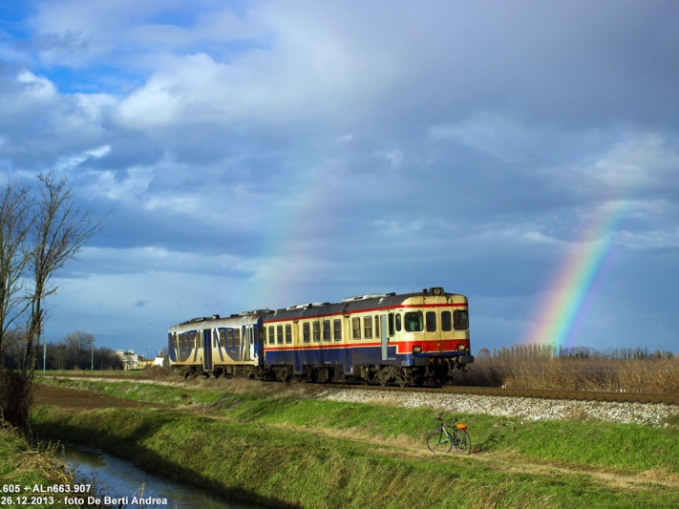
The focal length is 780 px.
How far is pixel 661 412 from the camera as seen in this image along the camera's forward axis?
694 inches

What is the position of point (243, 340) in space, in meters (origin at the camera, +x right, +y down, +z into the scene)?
(-5.33, 4.75, 42.83)

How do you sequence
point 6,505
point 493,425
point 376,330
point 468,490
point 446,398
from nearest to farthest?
1. point 6,505
2. point 468,490
3. point 493,425
4. point 446,398
5. point 376,330

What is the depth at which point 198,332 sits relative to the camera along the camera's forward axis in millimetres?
49576

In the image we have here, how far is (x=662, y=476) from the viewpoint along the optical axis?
14.7 metres

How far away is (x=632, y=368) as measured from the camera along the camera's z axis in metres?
26.5

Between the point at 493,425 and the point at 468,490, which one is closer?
the point at 468,490

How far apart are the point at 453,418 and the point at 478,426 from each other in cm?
98

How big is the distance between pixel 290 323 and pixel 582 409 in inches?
781

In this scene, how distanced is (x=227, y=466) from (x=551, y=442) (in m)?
8.60

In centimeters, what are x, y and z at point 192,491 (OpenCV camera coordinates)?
(-389, 626, 2048)

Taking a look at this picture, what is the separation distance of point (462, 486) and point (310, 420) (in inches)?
502

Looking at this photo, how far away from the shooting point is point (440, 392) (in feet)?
83.8

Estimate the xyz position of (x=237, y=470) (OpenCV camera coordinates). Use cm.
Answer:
(-269, 569, 2042)

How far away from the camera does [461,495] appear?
13.9 metres

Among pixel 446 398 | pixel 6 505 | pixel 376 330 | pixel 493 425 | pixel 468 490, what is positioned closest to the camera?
pixel 6 505

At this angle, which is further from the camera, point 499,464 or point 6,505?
point 499,464

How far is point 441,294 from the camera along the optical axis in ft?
95.0

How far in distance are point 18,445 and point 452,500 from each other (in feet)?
29.0

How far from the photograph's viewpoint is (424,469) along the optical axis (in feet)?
52.1

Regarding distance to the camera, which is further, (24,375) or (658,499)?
(24,375)

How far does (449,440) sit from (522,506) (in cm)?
589

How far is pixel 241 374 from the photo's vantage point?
44395mm
